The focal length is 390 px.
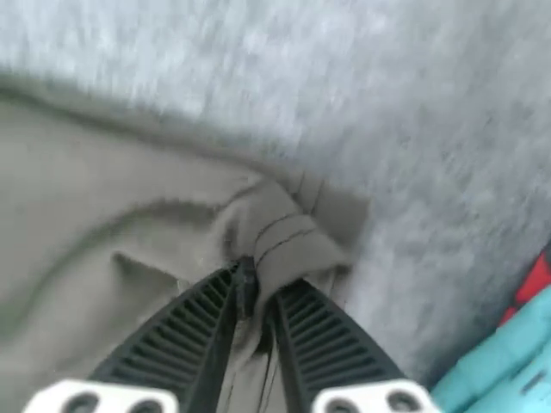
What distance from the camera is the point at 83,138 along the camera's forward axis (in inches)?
5.73

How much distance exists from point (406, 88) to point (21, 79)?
0.15 meters

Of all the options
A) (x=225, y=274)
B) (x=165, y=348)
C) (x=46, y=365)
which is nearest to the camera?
(x=165, y=348)

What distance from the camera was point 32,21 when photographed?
0.476 ft

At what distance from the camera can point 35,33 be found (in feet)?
0.48

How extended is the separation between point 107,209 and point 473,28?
6.02 inches

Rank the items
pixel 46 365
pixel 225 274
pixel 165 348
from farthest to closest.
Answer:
pixel 46 365 > pixel 225 274 > pixel 165 348

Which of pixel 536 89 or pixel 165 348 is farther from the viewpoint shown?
pixel 536 89

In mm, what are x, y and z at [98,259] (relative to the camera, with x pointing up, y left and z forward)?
(-22, 67, 152)

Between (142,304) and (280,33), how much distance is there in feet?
0.39

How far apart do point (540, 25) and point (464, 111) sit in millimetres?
40

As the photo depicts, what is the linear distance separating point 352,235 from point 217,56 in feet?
0.30

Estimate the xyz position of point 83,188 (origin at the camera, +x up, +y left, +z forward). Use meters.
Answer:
(0.006, 0.071, 0.148)

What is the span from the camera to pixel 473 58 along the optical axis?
148 millimetres

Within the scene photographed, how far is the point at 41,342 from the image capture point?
0.16 meters

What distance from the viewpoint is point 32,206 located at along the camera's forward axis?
14.7cm

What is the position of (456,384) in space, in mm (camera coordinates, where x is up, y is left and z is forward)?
(-76, -77, 165)

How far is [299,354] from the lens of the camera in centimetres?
9.1

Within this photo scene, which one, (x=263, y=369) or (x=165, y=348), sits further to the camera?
(x=263, y=369)

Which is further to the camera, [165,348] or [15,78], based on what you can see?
[15,78]

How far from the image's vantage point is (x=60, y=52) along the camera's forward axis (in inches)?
5.82

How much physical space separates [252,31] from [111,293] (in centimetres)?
11.5

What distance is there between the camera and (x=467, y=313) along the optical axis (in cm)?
17.8
